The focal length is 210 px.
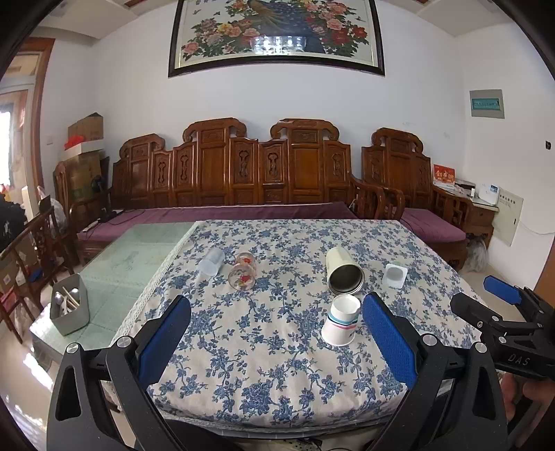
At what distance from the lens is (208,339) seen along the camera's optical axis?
37.4cm

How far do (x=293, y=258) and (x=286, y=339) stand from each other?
0.31 metres

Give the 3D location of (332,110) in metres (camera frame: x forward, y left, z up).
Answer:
(1.416, -0.428, 0.973)

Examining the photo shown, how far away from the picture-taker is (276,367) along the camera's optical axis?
323 millimetres

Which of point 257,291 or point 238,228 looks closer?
point 257,291

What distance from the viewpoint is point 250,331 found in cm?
40.1

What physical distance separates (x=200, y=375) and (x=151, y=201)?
65.42 inches

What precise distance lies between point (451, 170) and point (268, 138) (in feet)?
5.56

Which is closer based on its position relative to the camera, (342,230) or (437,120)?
(342,230)

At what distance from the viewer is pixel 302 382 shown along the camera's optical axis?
0.29m

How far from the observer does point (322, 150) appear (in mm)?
1491

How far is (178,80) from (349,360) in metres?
2.04

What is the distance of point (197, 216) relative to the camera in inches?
53.51

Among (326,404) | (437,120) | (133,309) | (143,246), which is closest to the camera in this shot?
(326,404)

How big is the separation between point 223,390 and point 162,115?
6.342 ft

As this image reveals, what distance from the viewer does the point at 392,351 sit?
0.07 metres

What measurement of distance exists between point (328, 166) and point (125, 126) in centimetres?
186.7

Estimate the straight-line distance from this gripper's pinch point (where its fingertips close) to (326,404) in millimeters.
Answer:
272

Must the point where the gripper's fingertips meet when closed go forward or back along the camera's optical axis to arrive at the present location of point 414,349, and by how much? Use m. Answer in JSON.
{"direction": "back", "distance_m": 0.069}

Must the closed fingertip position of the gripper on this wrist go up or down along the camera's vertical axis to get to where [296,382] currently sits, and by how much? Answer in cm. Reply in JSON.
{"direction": "down", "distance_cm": 20.9}

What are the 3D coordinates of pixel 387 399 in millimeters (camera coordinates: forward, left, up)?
(240, -184, -272)

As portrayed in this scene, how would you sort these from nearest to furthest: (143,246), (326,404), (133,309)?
1. (326,404)
2. (133,309)
3. (143,246)

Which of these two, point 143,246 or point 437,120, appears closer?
point 143,246

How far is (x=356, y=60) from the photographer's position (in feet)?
3.93

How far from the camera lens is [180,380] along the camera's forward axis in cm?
28.1

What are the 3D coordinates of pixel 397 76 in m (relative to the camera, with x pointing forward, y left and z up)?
(1.228, -1.034, 1.369)

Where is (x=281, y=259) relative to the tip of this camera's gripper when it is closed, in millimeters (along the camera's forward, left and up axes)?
(525, -13, -39)
